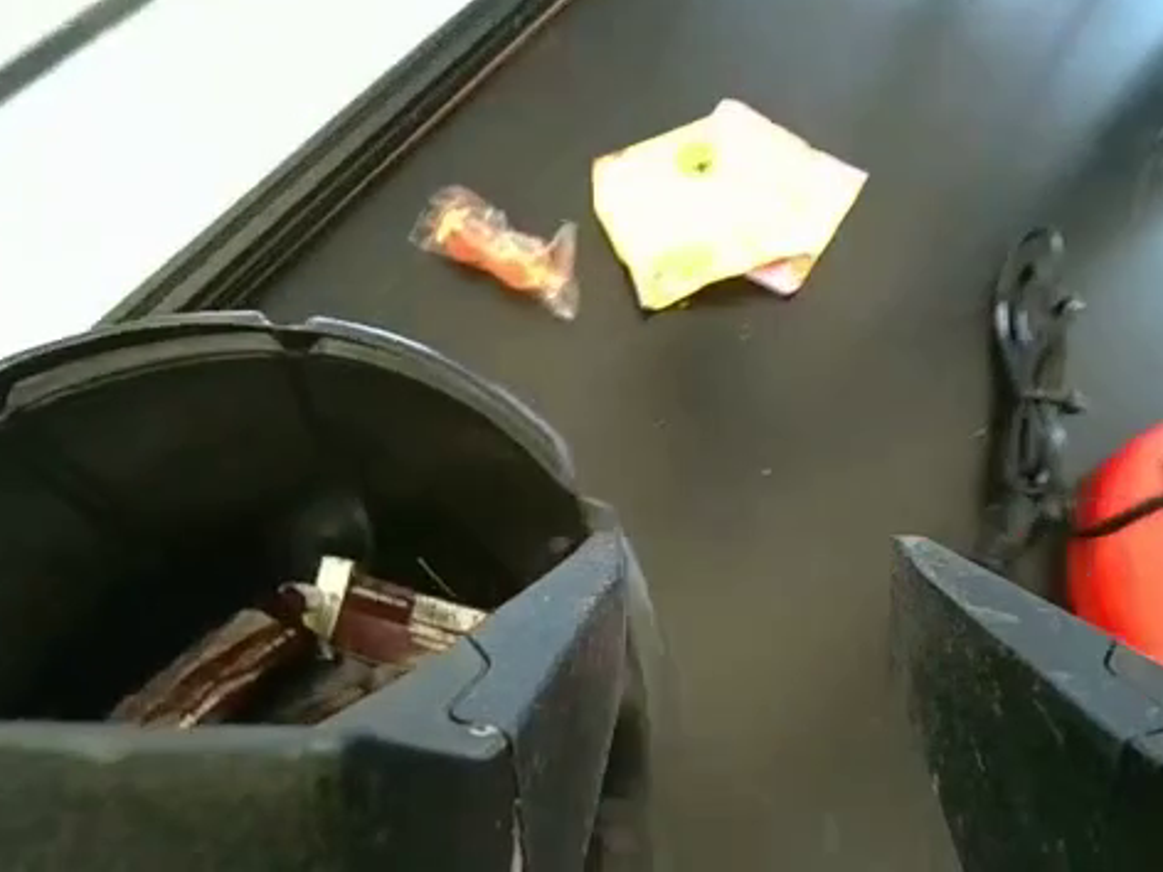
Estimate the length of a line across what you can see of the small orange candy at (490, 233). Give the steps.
Actual size: about 7.3 cm
Opposite edges: (430, 203), (575, 276)
Size in the image = sqrt((575 - 430)^2 + (276 - 203)^2) = 162 px
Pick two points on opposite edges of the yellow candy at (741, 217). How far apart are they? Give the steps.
Actual size: about 8.7 cm
Opposite edges: (697, 122), (776, 292)
Size in the image = sqrt((776 - 697)^2 + (292 - 122)^2) = 187 px
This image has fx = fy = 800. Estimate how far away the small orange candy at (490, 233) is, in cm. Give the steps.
Depth = focal length * actual size / size in the image = 800 * 7.3 / 162 = 36.0 cm
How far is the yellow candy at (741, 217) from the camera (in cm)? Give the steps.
Depth = focal length * actual size / size in the image = 800 * 8.7 / 187 = 37.2 cm
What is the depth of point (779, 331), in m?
0.34
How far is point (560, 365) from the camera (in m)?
0.33
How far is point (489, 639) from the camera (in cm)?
7.4
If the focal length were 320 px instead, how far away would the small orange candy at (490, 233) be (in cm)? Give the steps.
Depth = focal length * actual size / size in the image = 320 * 7.3 / 162 = 14.4 cm
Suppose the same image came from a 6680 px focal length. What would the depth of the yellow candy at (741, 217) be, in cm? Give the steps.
Depth = focal length * actual size / size in the image = 6680 * 8.7 / 187 = 310.8 cm
